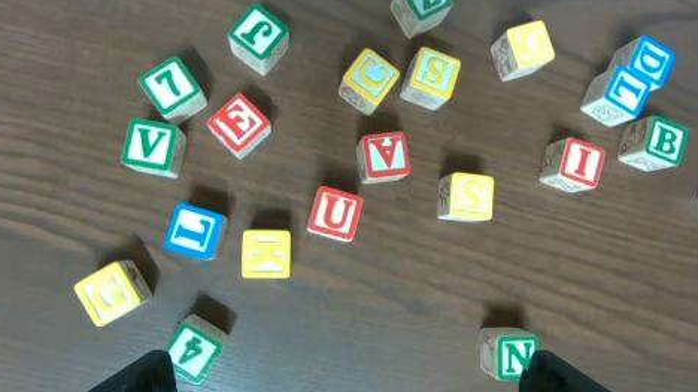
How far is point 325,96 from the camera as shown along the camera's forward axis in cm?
35.4

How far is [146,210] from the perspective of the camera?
12.97 inches

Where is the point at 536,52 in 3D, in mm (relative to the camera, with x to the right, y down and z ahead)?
(133, -101, 346)

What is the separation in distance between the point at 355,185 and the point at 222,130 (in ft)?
0.329

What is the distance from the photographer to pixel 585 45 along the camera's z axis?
0.386 m

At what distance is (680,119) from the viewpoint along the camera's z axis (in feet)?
1.281

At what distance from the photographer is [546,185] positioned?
36.9cm

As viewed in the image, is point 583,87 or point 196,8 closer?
point 196,8

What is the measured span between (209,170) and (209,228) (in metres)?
0.052

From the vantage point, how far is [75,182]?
1.067 feet

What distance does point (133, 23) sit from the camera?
0.342 meters

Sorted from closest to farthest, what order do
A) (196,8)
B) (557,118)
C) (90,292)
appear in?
(90,292)
(196,8)
(557,118)

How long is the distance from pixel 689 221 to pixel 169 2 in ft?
1.412

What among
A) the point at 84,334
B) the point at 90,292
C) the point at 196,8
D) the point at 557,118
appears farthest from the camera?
the point at 557,118

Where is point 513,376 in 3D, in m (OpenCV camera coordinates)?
(0.110, 0.121, 0.320)

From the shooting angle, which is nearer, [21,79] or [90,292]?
[90,292]

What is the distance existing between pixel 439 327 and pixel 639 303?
0.160 meters

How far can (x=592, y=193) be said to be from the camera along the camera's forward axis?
37.4 centimetres

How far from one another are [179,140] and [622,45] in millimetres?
349

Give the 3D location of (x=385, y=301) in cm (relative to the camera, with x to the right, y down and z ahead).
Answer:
(2.6, 7.6, 34.4)

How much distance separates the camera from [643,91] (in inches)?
13.97

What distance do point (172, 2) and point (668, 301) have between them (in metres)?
0.436

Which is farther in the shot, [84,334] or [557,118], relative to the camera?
[557,118]
